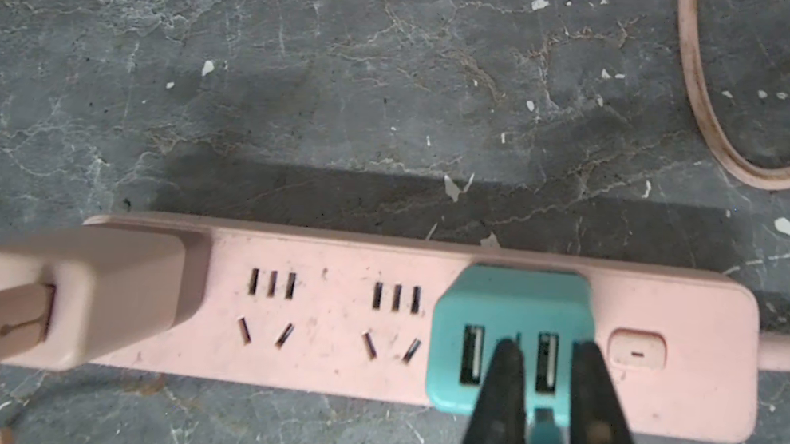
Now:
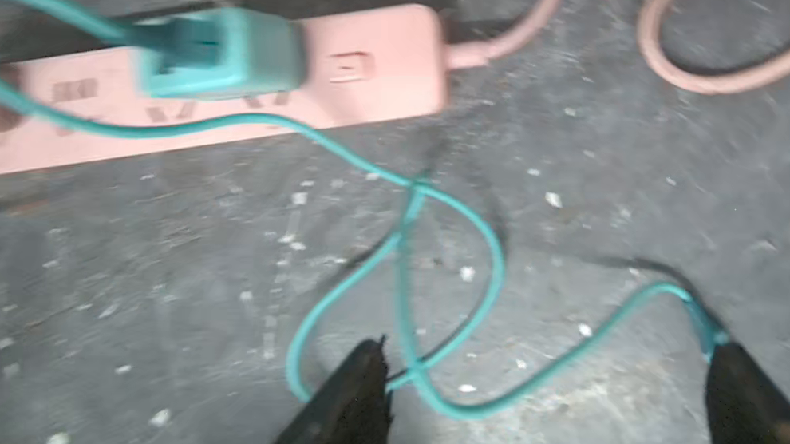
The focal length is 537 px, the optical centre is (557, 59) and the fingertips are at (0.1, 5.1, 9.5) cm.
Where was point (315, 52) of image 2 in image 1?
[601, 322]
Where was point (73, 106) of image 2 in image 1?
[264, 306]
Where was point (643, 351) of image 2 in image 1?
out of view
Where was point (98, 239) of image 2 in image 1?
out of view
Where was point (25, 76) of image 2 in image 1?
[216, 248]
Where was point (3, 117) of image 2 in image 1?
[183, 312]
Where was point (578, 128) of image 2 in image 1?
out of view
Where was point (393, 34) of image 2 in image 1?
[701, 319]
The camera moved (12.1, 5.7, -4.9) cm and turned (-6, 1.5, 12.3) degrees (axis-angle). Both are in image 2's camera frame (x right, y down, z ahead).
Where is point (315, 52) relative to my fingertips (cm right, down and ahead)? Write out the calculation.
Same point in image 1: (601, 322)
Lens distortion: small
Without the rotation = (601, 322) rotated by (6, -1.5, -12.3) degrees = (632, 242)
Parallax in x = 632 − 315 = 317 px
Pixels from centre = 632 − 557 = 75 px
Depth = (focal length × move right − pixels from centre × move ahead) / parallax = (537 × 12.1 − 75 × (-4.9)) / 317 = (6497.7 − (-367.5)) / 317 = 6865.2 / 317 = 21.7 cm
Right of the camera = (x − centre x) × depth / focal length = (315 − 557) × 21.7 / 537 = -9.8 cm
Down from the camera = (y − centre y) × depth / focal length = (52 − 59) × 21.7 / 537 = -0.3 cm
Offset = (right, down, depth) − fingertips = (-9.8, -0.3, 21.7) − (0.1, 5.1, 9.5) = (-9.9, -5.4, 12.2) cm
Would the fingertips close on that exact spot? no
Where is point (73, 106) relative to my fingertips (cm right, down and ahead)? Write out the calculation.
Same point in image 1: (264, 306)
Lens distortion: small
Without the rotation = (264, 306) rotated by (6, -1.5, -12.3) degrees = (312, 299)
Parallax in x = 312 − 73 = 239 px
Pixels from centre = 312 − 557 = -245 px
Depth = (focal length × move right − pixels from centre × move ahead) / parallax = (537 × 12.1 − (-245) × (-4.9)) / 239 = (6497.7 − 1200.5) / 239 = 5297.2 / 239 = 22.2 cm
Right of the camera = (x − centre x) × depth / focal length = (73 − 557) × 22.2 / 537 = -20.0 cm
Down from the camera = (y − centre y) × depth / focal length = (106 − 59) × 22.2 / 537 = 1.9 cm
Offset = (right, down, depth) − fingertips = (-20.0, 1.9, 22.2) − (0.1, 5.1, 9.5) = (-20.1, -3.2, 12.7) cm
Would the fingertips close on that exact spot? no
